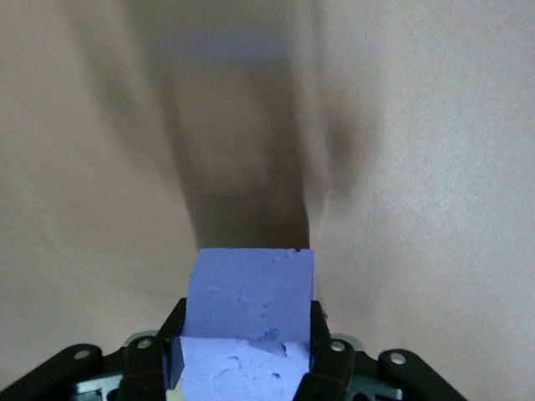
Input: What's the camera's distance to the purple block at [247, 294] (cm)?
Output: The purple block at [247, 294] sits about 14 centimeters away.
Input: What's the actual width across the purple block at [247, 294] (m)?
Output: 0.06 meters
